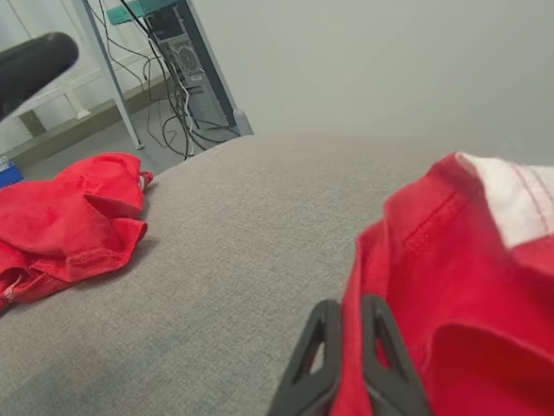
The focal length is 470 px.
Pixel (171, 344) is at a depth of 25 centimetres.
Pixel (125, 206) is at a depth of 40 centimetres.
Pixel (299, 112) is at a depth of 99 centimetres.
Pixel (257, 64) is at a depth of 100 centimetres.
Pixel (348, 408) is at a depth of 7 centimetres.
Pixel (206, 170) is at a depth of 50 centimetres.
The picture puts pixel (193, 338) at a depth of 25 centimetres.
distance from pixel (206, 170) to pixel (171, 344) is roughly 27 centimetres
